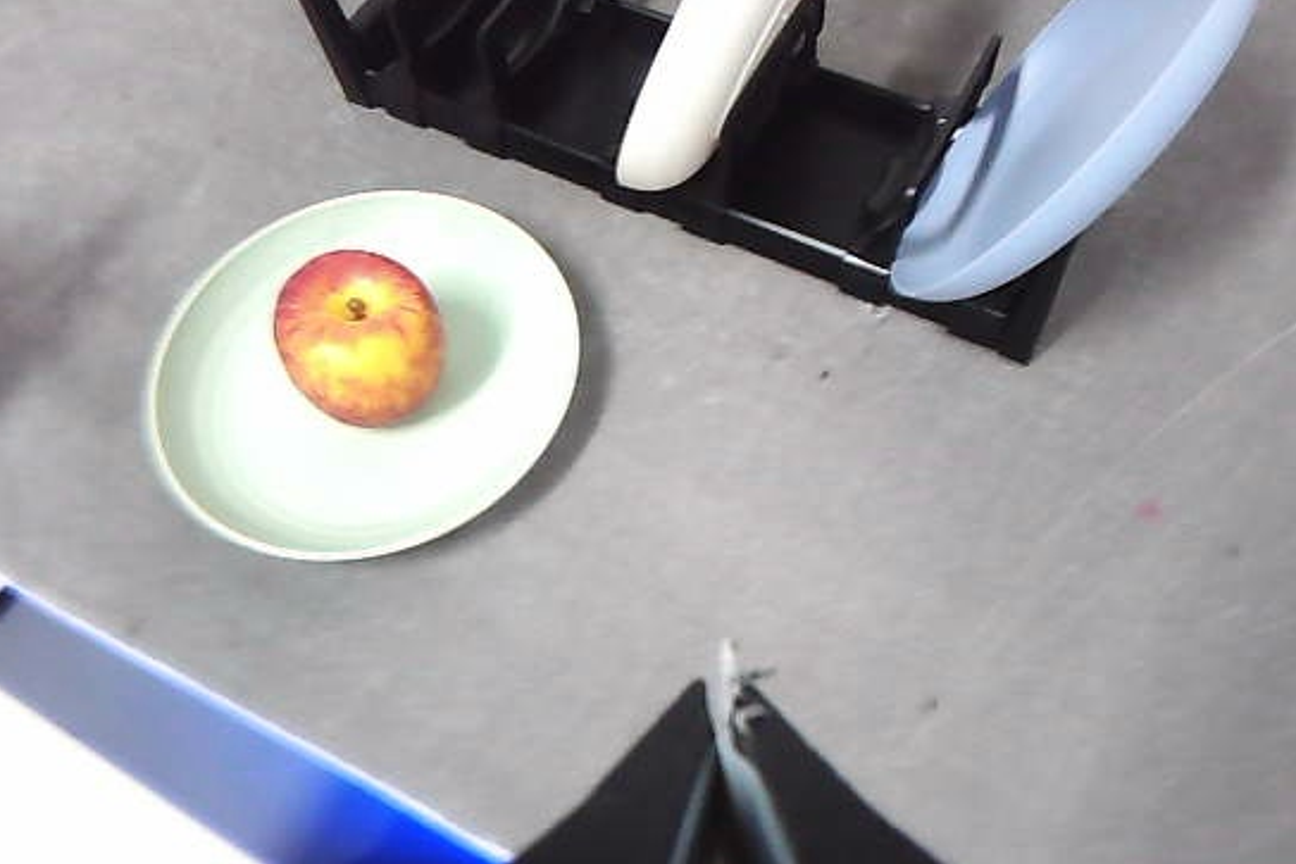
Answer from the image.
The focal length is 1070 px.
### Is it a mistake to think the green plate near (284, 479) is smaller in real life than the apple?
yes

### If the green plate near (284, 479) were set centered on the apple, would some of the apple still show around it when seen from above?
no

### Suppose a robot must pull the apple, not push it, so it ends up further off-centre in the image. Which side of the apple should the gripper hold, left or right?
left

